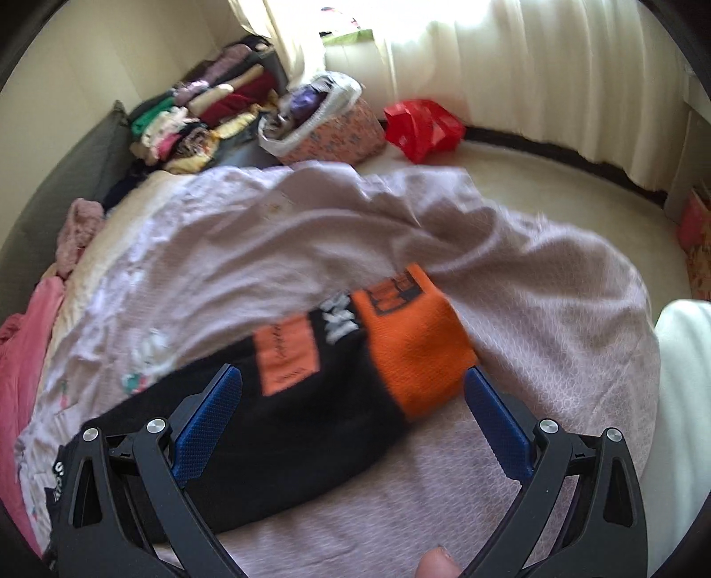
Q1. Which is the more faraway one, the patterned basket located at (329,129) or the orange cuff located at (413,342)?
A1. patterned basket

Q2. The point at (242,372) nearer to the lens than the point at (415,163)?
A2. Yes.

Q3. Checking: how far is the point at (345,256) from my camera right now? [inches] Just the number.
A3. 7.3

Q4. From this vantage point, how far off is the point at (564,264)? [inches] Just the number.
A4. 4.5

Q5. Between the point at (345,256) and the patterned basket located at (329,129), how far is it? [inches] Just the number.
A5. 44.3

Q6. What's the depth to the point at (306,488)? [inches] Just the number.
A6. 4.3

